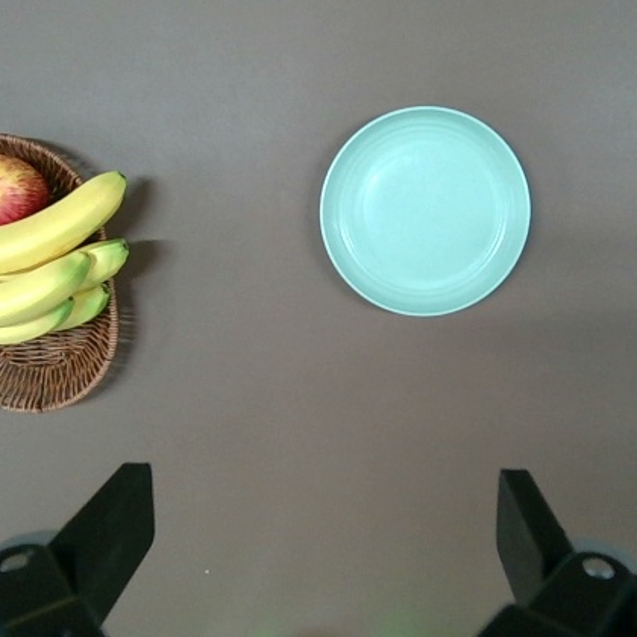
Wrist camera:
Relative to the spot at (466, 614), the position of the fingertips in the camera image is higher.
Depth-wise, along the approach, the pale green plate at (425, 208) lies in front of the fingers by 0.425 m.
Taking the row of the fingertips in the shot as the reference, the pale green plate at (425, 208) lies above it.
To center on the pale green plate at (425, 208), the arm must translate right.
